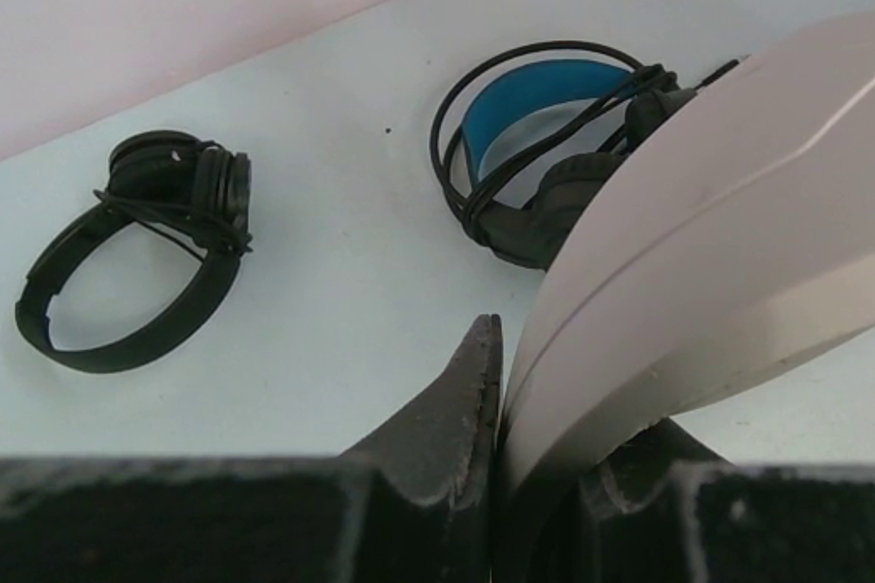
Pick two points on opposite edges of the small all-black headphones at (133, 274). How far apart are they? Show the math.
Actual size ≈ 16.6 cm
Edge pixels: (70, 366), (222, 147)
Size in pixels = √((222 − 70)² + (366 − 147)²) = 267 px
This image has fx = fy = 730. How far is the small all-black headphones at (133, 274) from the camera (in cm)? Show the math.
Distance from the camera = focal length × actual size ÷ size in pixels = 730 × 16.6 ÷ 267 = 45.4 cm
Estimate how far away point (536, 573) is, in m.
0.09
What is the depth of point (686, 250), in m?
0.07
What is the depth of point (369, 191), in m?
0.54
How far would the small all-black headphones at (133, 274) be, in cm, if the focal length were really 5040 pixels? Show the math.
Distance from the camera = focal length × actual size ÷ size in pixels = 5040 × 16.6 ÷ 267 = 313.3 cm
